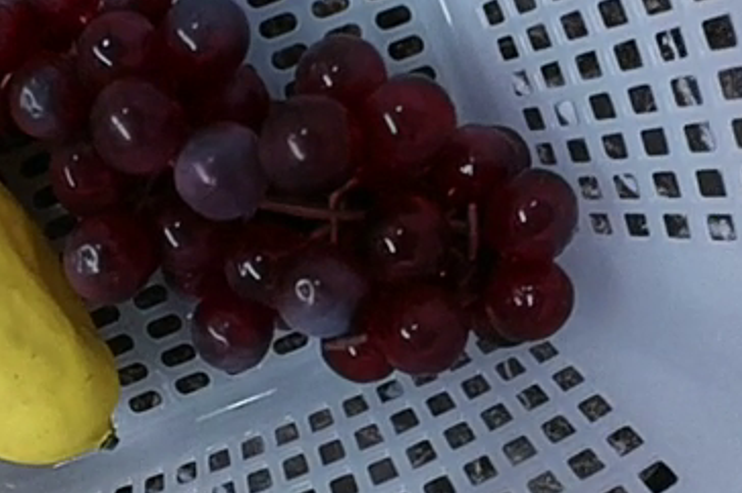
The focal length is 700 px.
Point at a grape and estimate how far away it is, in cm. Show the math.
Location: (272, 163)
Edges: (302, 97), (309, 196)
Size in pixels = √((309 − 302)² + (196 − 97)²) = 99 px
Real size ≈ 2.0 cm
Distance from the camera = focal length × real size ÷ size in pixels = 700 × 2.0 ÷ 99 = 14.1 cm
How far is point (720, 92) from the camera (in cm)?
13.2
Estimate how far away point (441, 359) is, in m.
0.148
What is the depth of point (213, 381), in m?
0.195
